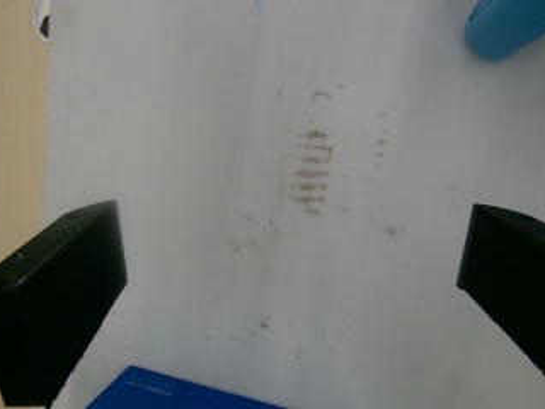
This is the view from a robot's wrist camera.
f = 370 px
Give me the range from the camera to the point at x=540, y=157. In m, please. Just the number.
0.298
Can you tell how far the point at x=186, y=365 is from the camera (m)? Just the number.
0.365
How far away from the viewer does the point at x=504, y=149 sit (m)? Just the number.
0.300
